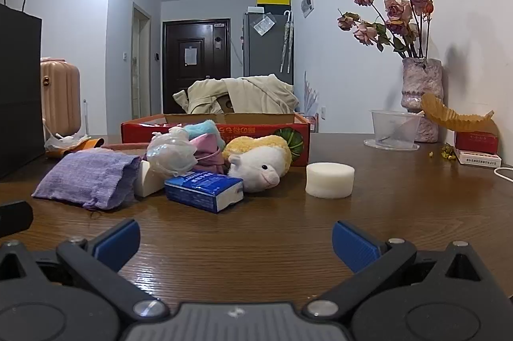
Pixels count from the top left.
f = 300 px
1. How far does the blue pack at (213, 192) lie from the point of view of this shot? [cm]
about 29.6 cm
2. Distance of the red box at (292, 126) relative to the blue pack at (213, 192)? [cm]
about 22.7 cm
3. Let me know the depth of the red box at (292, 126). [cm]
about 47.4 cm
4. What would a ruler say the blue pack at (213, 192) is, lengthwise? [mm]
about 89 mm
